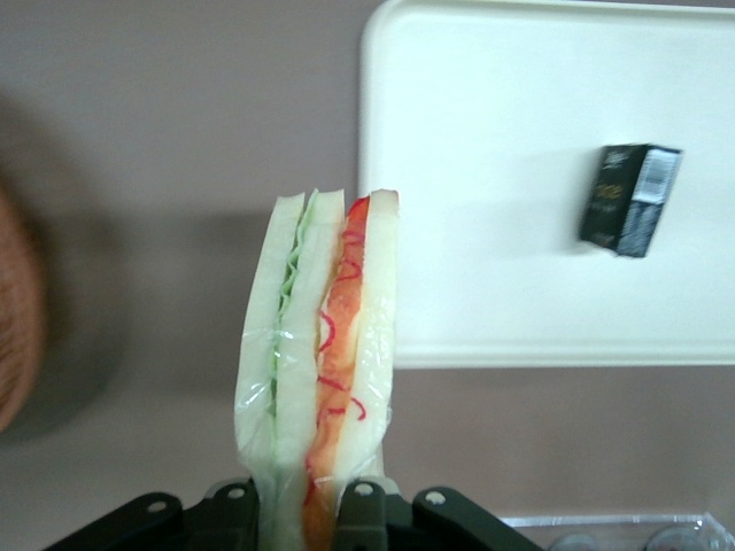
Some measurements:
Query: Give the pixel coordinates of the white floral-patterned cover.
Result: I don't see the white floral-patterned cover anywhere in the frame.
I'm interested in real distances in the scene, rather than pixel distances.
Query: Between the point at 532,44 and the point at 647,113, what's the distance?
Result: 10.1 centimetres
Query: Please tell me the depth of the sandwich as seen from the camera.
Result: 13.1 centimetres
